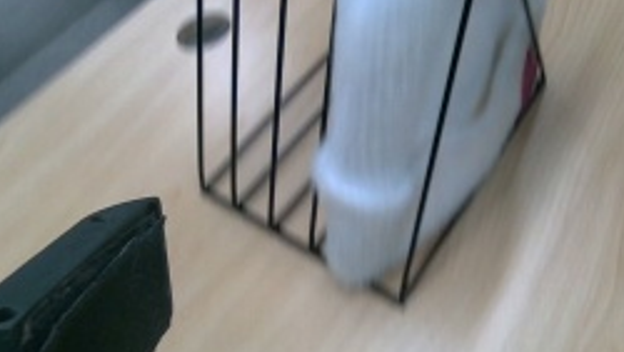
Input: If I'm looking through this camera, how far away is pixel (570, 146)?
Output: 33.1 cm
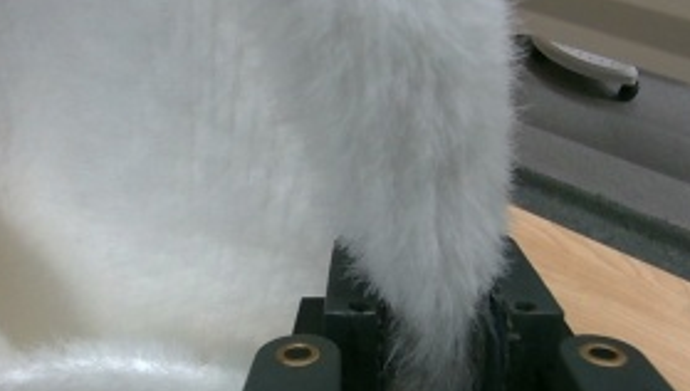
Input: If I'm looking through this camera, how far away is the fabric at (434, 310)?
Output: 8.2 cm
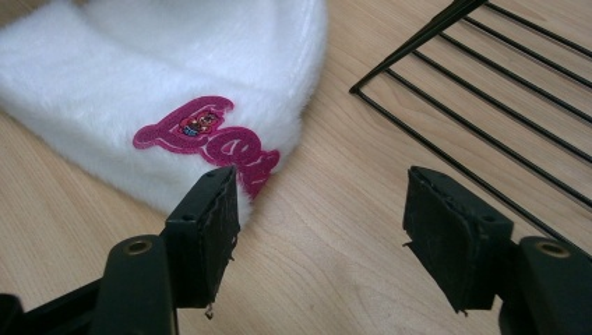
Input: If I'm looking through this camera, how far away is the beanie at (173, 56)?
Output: 21.0 cm
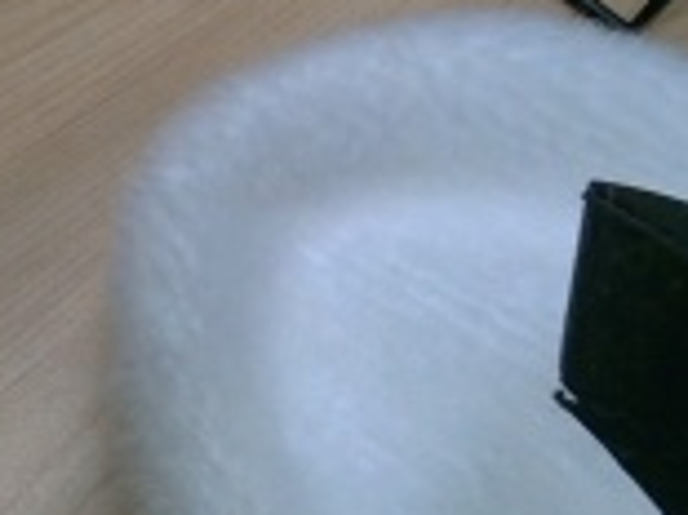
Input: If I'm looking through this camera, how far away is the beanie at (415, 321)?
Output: 21.3 cm
